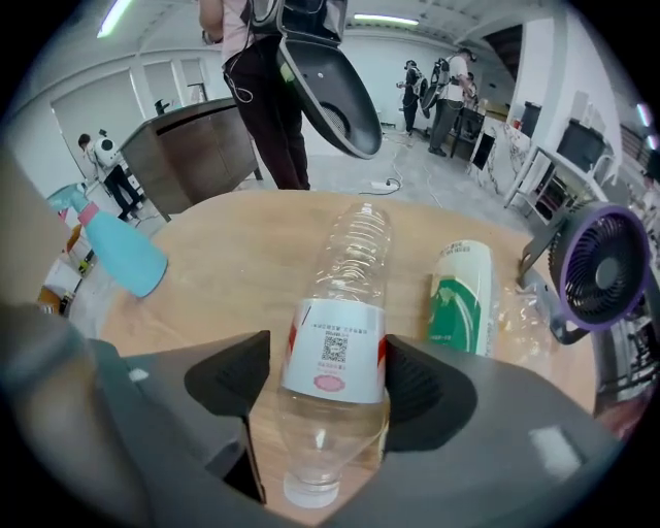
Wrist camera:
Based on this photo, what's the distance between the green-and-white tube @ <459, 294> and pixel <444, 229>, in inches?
6.0 in.
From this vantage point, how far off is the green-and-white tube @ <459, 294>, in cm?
9.1 cm.
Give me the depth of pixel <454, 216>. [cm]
21.7 cm.
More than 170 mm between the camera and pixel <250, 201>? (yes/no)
Yes.
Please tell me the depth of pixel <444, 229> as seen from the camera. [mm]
199 mm.
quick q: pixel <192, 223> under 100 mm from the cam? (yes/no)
No.
